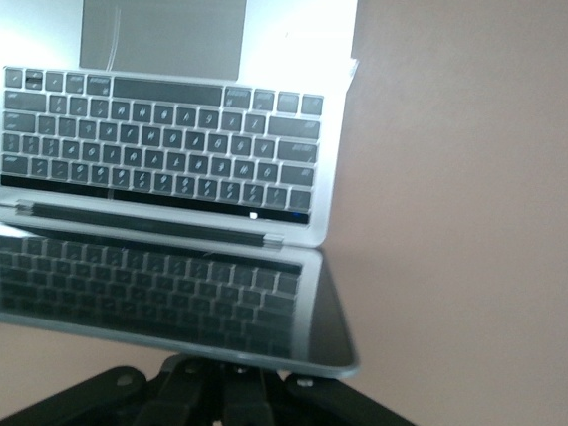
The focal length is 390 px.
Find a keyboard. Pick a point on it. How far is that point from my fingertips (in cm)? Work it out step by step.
Where the fingertips would meet: pixel (229, 340), depth ≈ 16.4 cm
Keyboard: pixel (213, 148), depth ≈ 31.0 cm
Ahead = object depth − fingertip depth = 31.0 − 16.4 = 14.6 cm
Right of the fingertips ≈ -2.2 cm
Down from the fingertips ≈ -10.1 cm
Distance = √(ahead² + right² + down²) = √(14.6² + (-2.2)² + (-10.1)²) = 17.9 cm
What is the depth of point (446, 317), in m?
0.307
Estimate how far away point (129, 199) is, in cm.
32.2
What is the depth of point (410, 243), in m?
0.306
